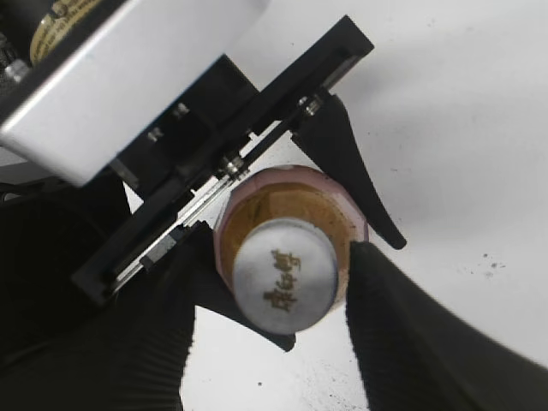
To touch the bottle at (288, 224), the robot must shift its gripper 5mm right, 16mm up and 2mm forward.
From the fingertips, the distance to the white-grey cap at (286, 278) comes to 9mm.
